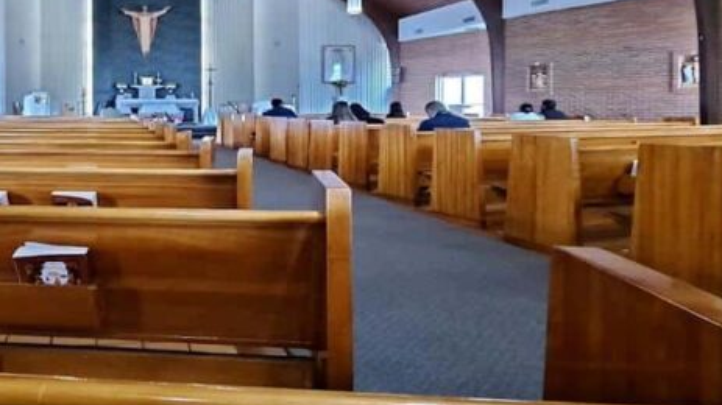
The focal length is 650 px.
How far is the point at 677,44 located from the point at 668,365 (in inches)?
373

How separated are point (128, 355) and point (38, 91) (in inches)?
549

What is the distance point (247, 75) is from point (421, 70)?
4275mm

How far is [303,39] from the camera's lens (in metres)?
14.6

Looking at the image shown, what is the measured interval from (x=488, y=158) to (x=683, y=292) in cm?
394

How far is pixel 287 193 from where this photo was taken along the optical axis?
18.0 feet

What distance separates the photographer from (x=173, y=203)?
178 centimetres

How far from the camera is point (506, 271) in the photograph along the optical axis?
3.47 m

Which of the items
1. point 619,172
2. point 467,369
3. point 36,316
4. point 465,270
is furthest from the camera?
point 619,172

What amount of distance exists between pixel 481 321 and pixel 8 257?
187cm

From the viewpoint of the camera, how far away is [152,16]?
1451cm

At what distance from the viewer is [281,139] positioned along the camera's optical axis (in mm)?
8241

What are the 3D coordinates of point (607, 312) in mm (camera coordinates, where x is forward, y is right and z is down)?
(837, 252, 113)

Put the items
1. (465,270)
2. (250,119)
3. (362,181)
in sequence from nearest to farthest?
(465,270), (362,181), (250,119)

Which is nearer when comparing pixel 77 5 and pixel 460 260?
pixel 460 260

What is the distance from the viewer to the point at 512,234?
4.16m

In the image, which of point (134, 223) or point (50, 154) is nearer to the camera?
point (134, 223)

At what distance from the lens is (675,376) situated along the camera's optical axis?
0.73 metres

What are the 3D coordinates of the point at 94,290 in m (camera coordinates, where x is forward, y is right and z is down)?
(1.23, -0.52, 0.18)

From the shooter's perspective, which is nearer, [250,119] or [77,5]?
[250,119]

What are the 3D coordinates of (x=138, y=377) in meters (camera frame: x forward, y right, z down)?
(1.47, -0.51, 0.40)

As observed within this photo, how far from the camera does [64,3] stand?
1391 cm

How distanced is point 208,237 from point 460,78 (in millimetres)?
12054
